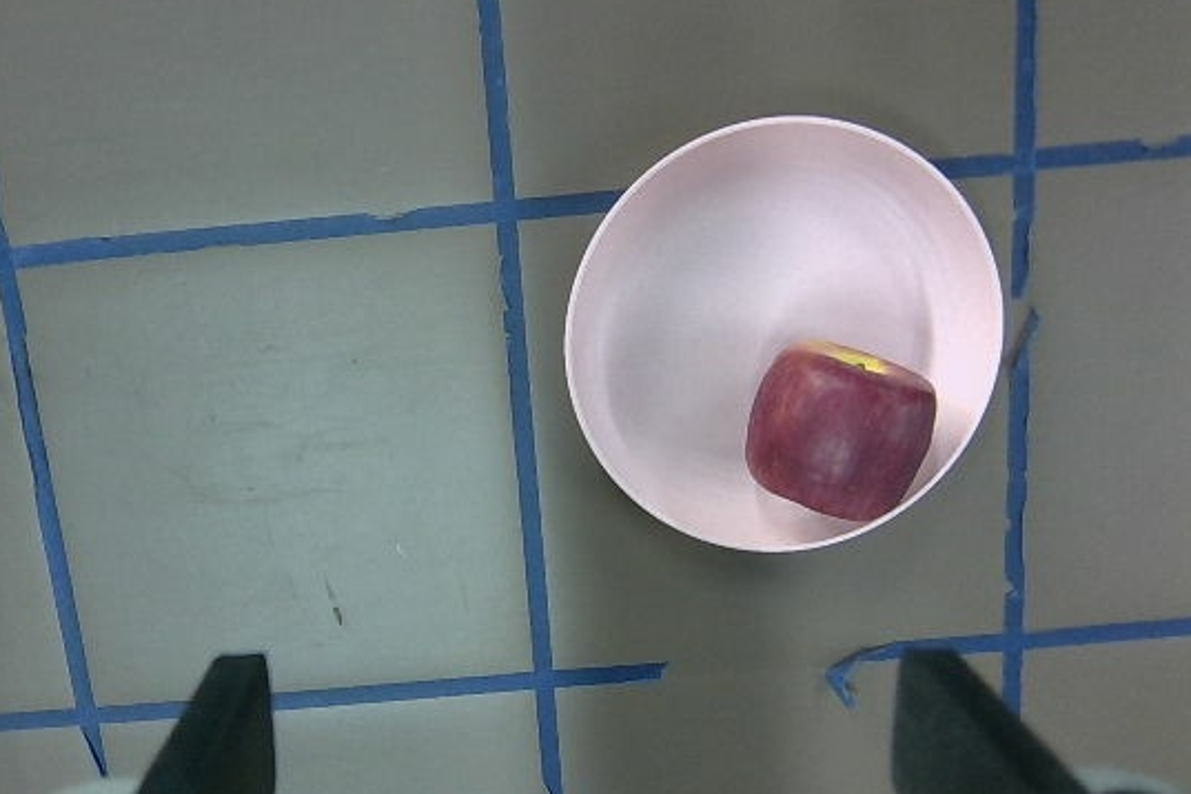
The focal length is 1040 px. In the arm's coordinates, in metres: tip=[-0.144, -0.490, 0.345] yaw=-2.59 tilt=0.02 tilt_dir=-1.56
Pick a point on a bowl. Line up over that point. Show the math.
Bowl: pixel (781, 231)
Where the gripper would land: (539, 372)
Error right in the picture ≈ 0.112 m
Error up in the picture ≈ 0.065 m
Picture right, in the arm's axes = (cos(yaw), sin(yaw)) = (cos(-2.59), sin(-2.59)) = (-0.852, -0.524)
Picture up, in the arm's axes = (-sin(yaw), cos(yaw)) = (0.524, -0.852)
Move = error right × picture right + error up × picture up = 0.112 × (-0.852, -0.524) + 0.065 × (0.524, -0.852) = (-0.061, -0.114) m
Goal = tip + move = (-0.144, -0.490) + (-0.061, -0.114) = (-0.205, -0.604) m
Length of the move = √((-0.061)² + (-0.114)²) = 0.129 m
Lined up before the move (within 0.02 m)? 0.129 ≥ 0.02, so no
